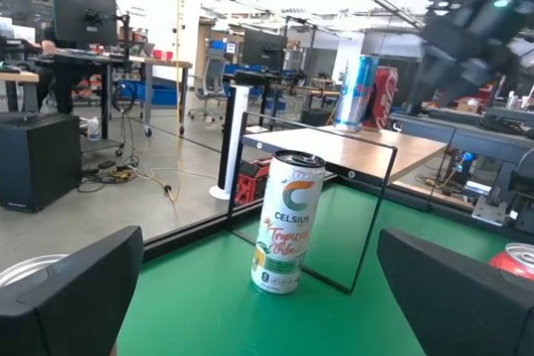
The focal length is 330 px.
If a robot used the red Coca-Cola can at (523, 259)'s position as its estimate of where the white can at (297, 169) is, which way would that estimate be off in the image, right or left?
Answer: right
Suppose a camera move to centre the red Coca-Cola can at (523, 259) is too large. Which side of centre will the red Coca-Cola can at (523, 259) end up on, right or left?
Answer: left
To crop the red Coca-Cola can at (523, 259) out of the photo while keeping the white can at (297, 169), which edge should you trim from: top or bottom?
Answer: bottom
